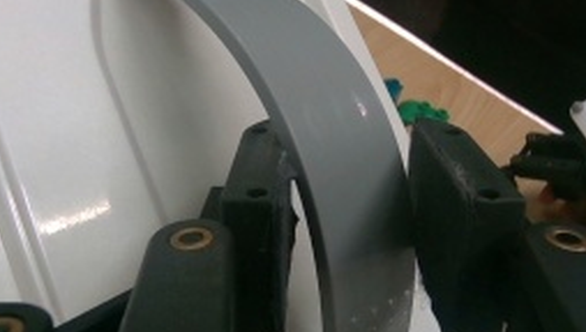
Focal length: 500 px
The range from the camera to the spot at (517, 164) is 370 mm.
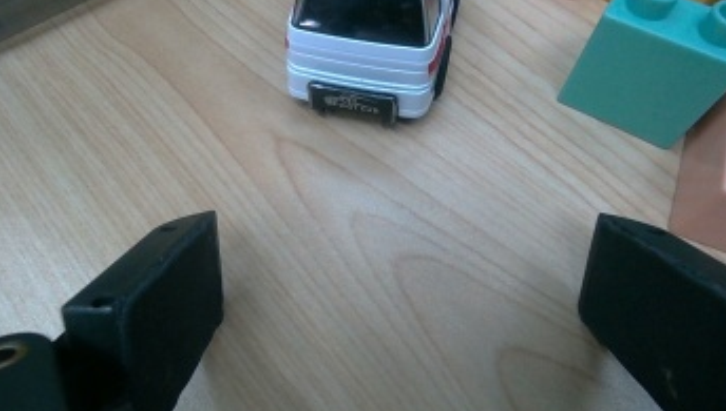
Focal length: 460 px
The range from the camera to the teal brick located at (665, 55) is 105 mm.
